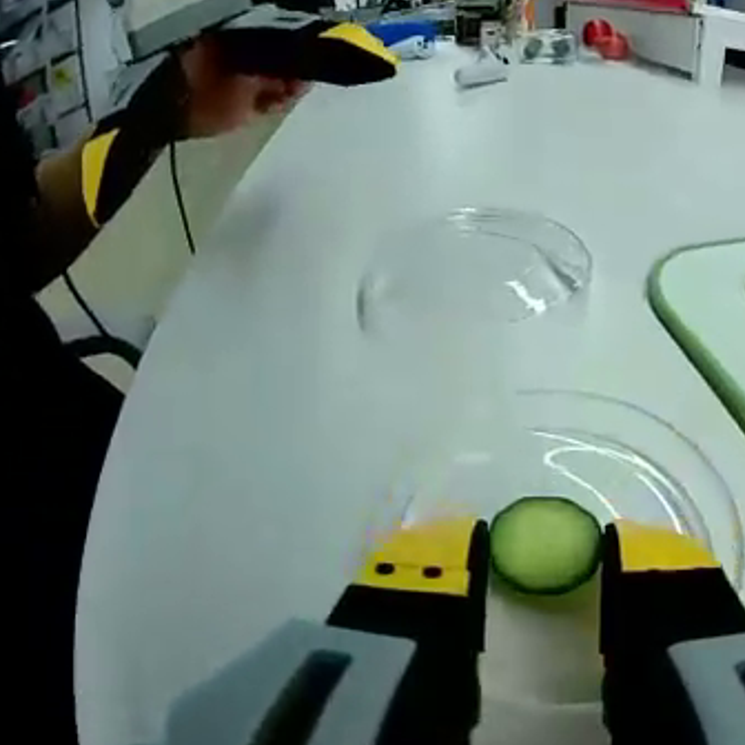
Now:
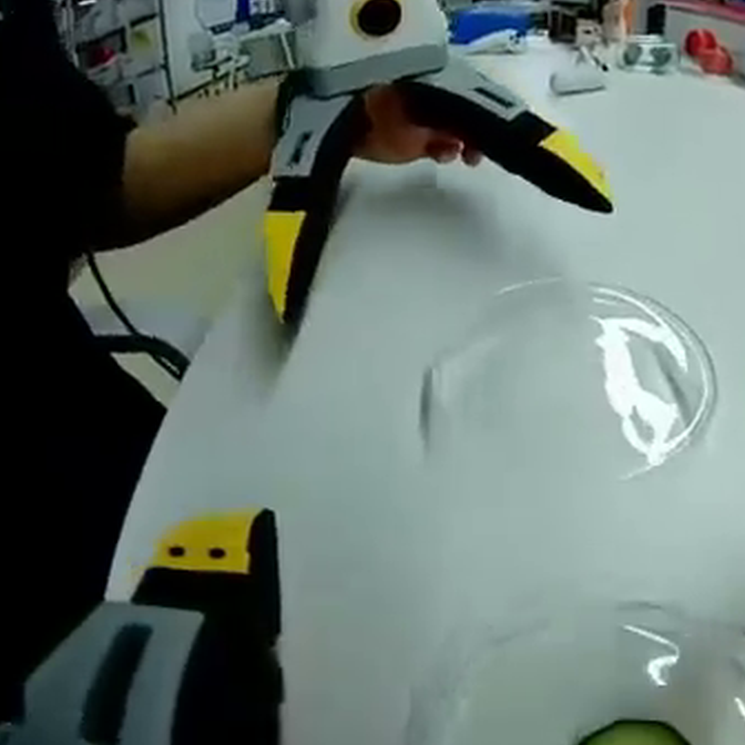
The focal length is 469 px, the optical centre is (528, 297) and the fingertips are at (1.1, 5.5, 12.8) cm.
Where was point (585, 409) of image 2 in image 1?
[483, 287]
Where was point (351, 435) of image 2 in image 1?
[302, 331]
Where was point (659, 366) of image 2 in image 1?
[542, 256]
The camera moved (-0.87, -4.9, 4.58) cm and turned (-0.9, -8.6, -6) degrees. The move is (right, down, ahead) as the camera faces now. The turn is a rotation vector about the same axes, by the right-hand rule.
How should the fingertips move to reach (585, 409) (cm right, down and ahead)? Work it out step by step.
In image 1: (483, 287)
Lens distortion: small
Without the rotation = (483, 287) rotated by (0.9, 8.6, 6) degrees = (555, 279)
Parallax in y = 279 - 409 = -130 px
Pixels from centre = 279 - 297 = -18 px
Depth = (focal length × move down - pixels from centre × move ahead) / parallax = (469 × (-4.9) - (-18) × 4.58) / (-130) = (-2298.1 - (-82.44)) / (-130) = -2215.66 / (-130) = 17.0 cm
Right of the camera = (x - centre x) × depth / focal length = (585 - 528) × 17.0 / 469 = 2.1 cm
Down from the camera = (y - centre y) × depth / focal length = (409 - 297) × 17.0 / 469 = 4.1 cm
Offset = (right, down, depth) - fingertips = (2.1, 4.1, 17.0) - (1.1, 5.5, 12.8) = (1.0, -1.4, 4.2) cm
Would the fingertips close on that exact spot? no
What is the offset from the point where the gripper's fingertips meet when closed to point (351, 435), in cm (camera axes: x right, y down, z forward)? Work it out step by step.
In image 1: (302, 331)
Lens distortion: too large to triangulate
Depth ≈ 16.0 cm
Right of the camera ≈ -6.6 cm
Down from the camera ≈ 5.1 cm
Offset = (right, down, depth) - fingertips = (-6.6, 5.1, 16.0) - (1.1, 5.5, 12.8) = (-7.7, -0.4, 3.2) cm
Would the fingertips close on that exact spot? no
